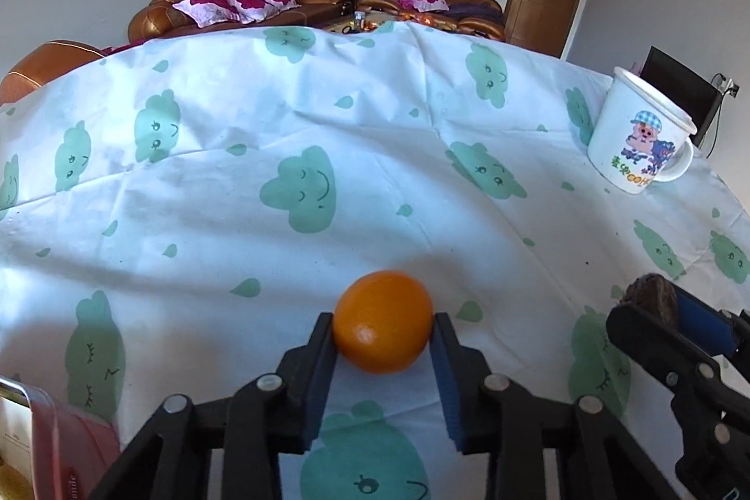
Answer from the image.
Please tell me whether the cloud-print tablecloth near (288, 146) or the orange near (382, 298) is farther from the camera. The cloud-print tablecloth
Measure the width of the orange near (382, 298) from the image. ~3.5 centimeters
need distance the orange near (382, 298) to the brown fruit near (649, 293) ~10.7 centimeters
